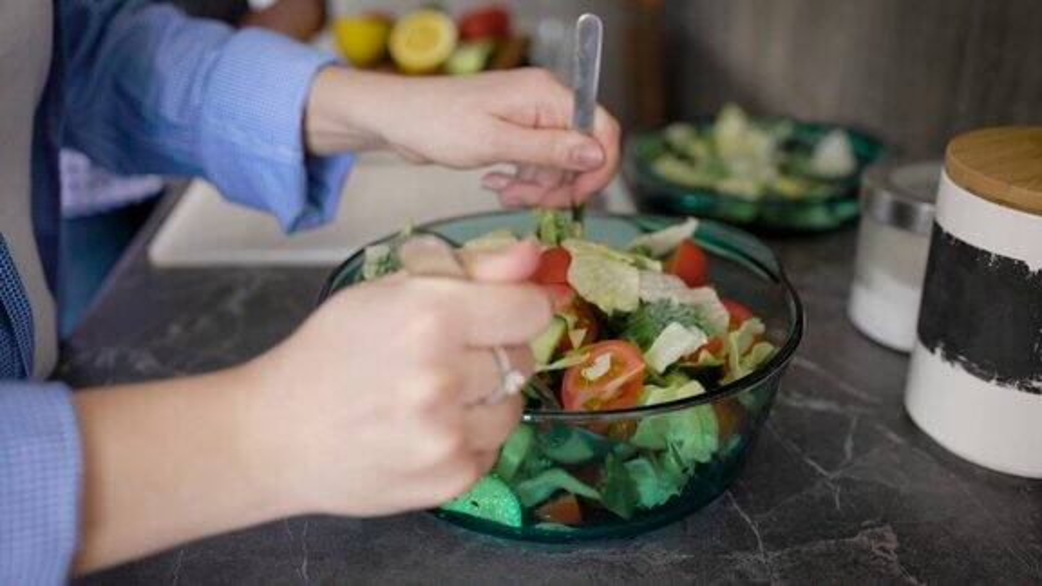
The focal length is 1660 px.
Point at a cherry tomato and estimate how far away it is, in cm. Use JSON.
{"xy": [608, 382], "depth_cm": 82.6}
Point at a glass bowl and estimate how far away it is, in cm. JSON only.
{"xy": [641, 436], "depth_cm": 80.1}
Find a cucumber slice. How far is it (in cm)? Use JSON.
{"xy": [489, 503], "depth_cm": 82.8}
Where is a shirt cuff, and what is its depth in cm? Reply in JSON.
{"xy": [268, 131], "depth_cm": 100.5}
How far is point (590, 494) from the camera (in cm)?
82.1
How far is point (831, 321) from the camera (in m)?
1.103
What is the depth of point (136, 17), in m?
1.036
